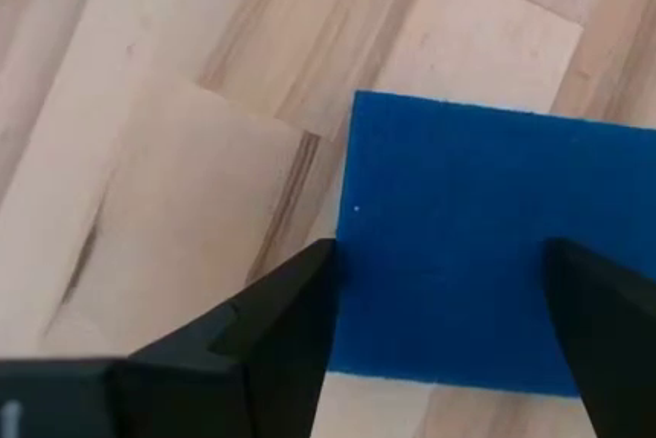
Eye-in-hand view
the dark blue sponge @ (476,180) lateral offset from the jaws: right by 0.007m
the dark blue sponge approach depth from fingertips: 0.006m
Wrist image vertical direction from the tool axis for the dark blue sponge: up
